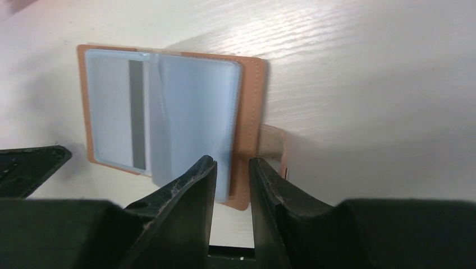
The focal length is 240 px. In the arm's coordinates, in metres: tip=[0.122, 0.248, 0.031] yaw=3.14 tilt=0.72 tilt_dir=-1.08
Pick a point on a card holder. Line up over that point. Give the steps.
Card holder: pixel (179, 75)
Going straight down, the gripper lands at: (241, 154)
Gap right in the picture ≈ -0.047 m
Gap up in the picture ≈ 0.052 m
Picture right, in the arm's axes = (cos(yaw), sin(yaw)) = (cos(3.14), sin(3.14)) = (-1.000, 0.002)
Picture up, in the arm's axes = (-sin(yaw), cos(yaw)) = (-0.002, -1.000)
Move = gap right * picture right + gap up * picture up = -0.047 * (-1.000, 0.002) + 0.052 * (-0.002, -1.000) = (0.047, -0.052) m
Goal = tip + move = (0.122, 0.248) + (0.047, -0.052) = (0.169, 0.196) m
Distance to move = sqrt(0.047^2 + (-0.052)^2) = 0.070 m
Lined up already (within 0.02 m)? 0.070 >= 0.02, so no
